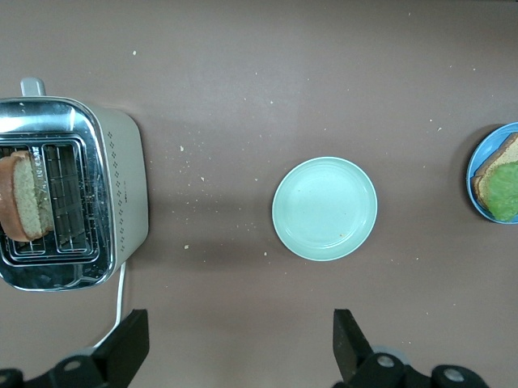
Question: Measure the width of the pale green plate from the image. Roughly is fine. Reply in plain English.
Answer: The pale green plate measures 20 cm across.

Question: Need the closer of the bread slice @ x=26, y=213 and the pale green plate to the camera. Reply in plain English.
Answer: Measured from the camera, the closer of the bread slice @ x=26, y=213 and the pale green plate is the bread slice.

